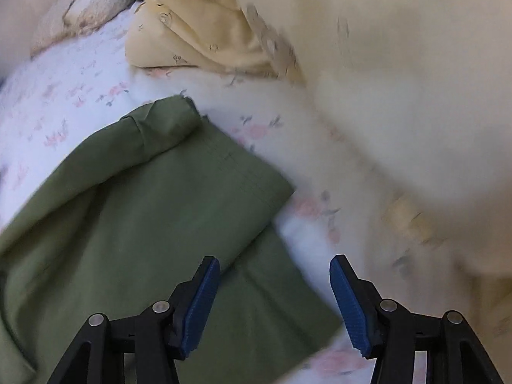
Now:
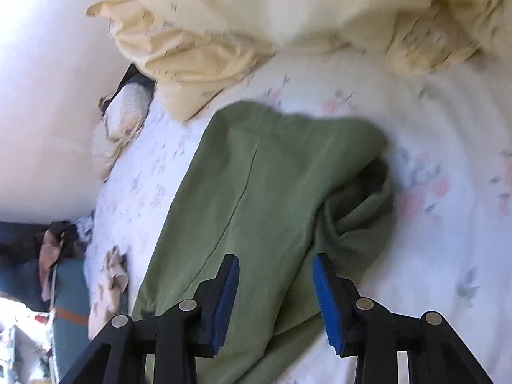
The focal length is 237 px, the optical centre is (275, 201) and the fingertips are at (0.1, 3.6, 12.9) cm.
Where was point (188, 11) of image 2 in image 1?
out of view
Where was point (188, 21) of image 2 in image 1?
out of view
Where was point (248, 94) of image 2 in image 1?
[223, 102]
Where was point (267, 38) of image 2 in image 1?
[307, 77]
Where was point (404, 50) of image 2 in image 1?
[417, 211]
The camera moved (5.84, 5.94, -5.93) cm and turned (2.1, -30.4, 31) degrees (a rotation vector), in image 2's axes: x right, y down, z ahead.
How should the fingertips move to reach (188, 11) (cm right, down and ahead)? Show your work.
Same point in image 1: out of view, so can't triangulate
Estimated depth ≈ 16.4 cm
Right of the camera ≈ -8.6 cm
Down from the camera ≈ -18.6 cm
Offset = (right, down, depth) - fingertips = (-8.6, -18.6, 16.4) - (0.1, 3.6, 12.9) = (-8.7, -22.2, 3.5) cm
Between the fingers? no
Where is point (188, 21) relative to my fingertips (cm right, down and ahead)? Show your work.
Same point in image 1: out of view, so can't triangulate
Estimated depth ≈ 18.5 cm
Right of the camera ≈ -9.2 cm
Down from the camera ≈ -19.1 cm
Offset = (right, down, depth) - fingertips = (-9.2, -19.1, 18.5) - (0.1, 3.6, 12.9) = (-9.3, -22.7, 5.6) cm
Between the fingers? no
